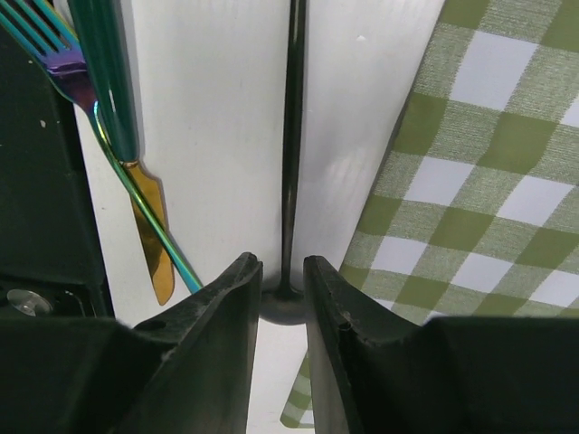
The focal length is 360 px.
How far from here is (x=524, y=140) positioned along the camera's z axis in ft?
0.48

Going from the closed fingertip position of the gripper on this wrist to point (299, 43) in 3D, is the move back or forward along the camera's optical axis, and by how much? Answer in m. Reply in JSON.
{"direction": "back", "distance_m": 0.018}

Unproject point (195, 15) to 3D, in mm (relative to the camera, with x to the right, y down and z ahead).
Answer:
(-34, -74, 131)

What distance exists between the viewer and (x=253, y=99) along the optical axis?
14.8 centimetres

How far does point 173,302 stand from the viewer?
0.24 meters

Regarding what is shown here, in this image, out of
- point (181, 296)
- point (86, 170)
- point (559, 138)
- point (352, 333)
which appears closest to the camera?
point (352, 333)

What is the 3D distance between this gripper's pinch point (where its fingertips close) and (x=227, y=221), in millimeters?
52

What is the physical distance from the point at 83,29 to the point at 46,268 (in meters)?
0.17

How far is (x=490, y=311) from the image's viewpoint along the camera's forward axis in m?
0.21

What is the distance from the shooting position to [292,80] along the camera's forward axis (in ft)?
0.46

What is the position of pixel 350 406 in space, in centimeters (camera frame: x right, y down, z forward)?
(1.1, 3.3, 6.1)

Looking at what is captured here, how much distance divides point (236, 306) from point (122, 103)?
0.349 feet

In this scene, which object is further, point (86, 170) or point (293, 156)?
point (86, 170)

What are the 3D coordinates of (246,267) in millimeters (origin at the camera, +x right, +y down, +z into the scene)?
(-14, 18, 119)

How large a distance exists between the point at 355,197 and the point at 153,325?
0.12 meters

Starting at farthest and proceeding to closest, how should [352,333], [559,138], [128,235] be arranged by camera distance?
1. [128,235]
2. [559,138]
3. [352,333]

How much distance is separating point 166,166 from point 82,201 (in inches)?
2.30

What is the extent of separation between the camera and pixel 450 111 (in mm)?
142

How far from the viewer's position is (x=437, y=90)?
0.14 metres

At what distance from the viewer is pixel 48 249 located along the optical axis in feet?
0.72

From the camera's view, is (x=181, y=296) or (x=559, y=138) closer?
(x=559, y=138)

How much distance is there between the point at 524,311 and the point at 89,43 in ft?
0.85

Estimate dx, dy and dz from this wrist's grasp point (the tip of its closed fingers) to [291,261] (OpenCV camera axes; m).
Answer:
(0.005, 0.009, 0.054)

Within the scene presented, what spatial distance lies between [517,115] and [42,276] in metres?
0.29

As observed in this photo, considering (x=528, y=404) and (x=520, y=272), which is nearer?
(x=528, y=404)

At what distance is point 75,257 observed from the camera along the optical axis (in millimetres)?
222

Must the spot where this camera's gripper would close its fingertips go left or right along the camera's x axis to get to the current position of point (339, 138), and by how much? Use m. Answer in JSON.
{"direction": "right", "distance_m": 0.025}
